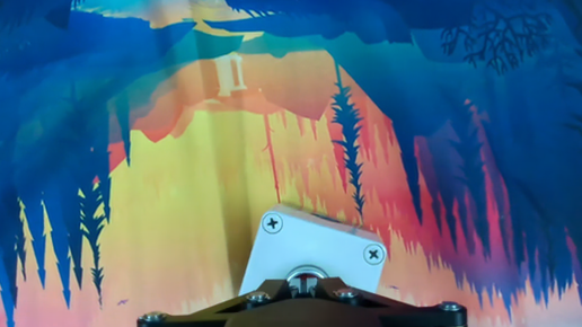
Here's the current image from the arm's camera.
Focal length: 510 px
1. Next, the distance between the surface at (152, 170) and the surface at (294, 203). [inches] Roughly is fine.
About 4 inches.
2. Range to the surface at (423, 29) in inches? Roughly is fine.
14 inches or so.
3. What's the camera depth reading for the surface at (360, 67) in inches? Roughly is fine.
14 inches from the camera.
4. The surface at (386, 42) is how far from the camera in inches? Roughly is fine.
Maybe 14 inches.
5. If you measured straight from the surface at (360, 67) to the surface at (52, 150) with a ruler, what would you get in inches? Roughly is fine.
approx 9 inches
